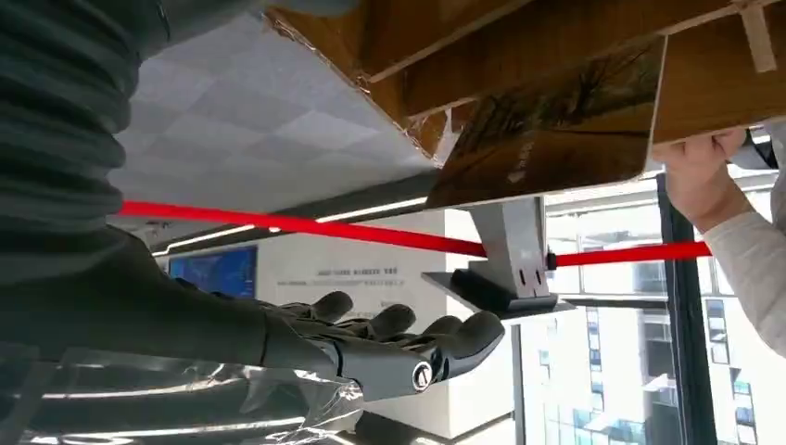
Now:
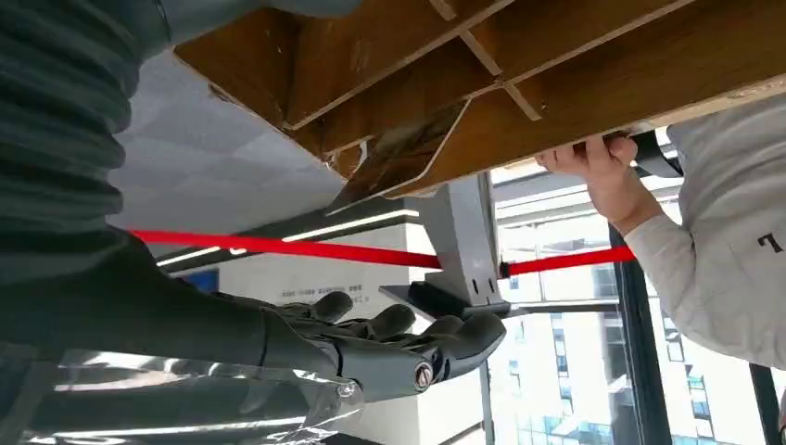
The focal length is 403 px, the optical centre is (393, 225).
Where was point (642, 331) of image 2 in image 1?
[692, 331]
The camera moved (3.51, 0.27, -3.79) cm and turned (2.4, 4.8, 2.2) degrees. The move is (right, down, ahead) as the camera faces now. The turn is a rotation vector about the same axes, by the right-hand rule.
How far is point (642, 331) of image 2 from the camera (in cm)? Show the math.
Match in image 1: (692, 331)
Lens distortion: small
With the camera's turn undone = (692, 331) rotated by (-2.4, -4.8, -2.2) degrees = (649, 332)
Shift in x = 649 − 642 = 7 px, too small to triangulate
Depth by eye ≈ 284.9 cm
